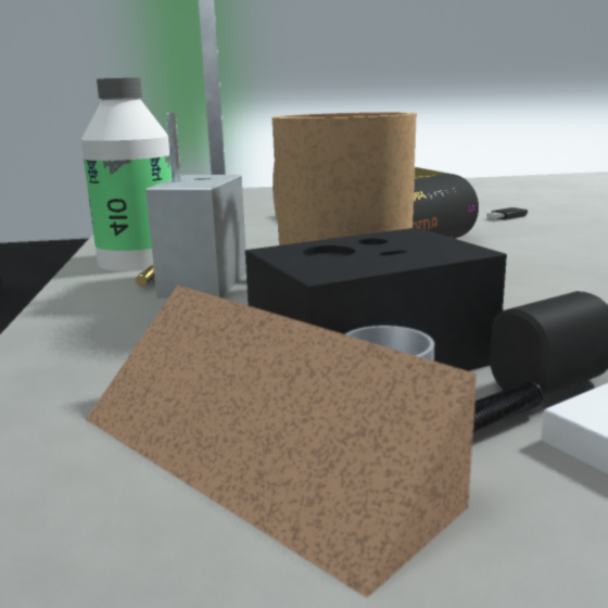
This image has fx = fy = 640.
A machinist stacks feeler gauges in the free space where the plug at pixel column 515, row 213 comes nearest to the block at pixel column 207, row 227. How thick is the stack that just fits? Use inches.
10.5 inches
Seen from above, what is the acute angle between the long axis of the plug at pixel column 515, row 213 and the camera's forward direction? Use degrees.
58°
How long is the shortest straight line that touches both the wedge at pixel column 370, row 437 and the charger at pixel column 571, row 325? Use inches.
2.8 inches
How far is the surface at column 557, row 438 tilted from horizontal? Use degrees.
90°
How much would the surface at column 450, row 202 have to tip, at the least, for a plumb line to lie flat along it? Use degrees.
23°
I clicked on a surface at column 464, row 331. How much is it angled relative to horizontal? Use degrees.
90°
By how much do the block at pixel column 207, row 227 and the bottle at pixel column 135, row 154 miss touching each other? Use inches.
1.1 inches
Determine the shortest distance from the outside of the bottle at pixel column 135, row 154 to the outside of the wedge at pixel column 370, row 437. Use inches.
7.9 inches
